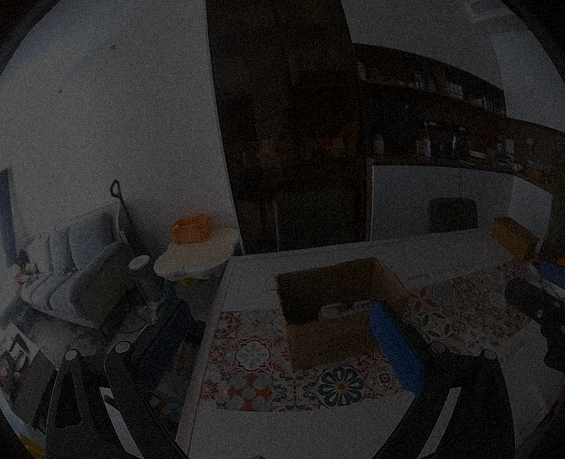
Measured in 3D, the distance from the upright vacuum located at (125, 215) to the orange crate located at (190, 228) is 2.6 ft.
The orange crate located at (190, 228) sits 5.1 ft from the camera.
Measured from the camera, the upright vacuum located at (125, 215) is 5.4 ft away.
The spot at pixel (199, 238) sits 5.2 ft from the camera.
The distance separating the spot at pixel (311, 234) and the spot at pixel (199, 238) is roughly 3.0 ft.
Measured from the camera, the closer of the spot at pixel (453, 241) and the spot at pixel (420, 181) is the spot at pixel (453, 241).
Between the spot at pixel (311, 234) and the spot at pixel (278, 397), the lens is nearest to the spot at pixel (278, 397).
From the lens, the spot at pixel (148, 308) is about 5.4 ft away.
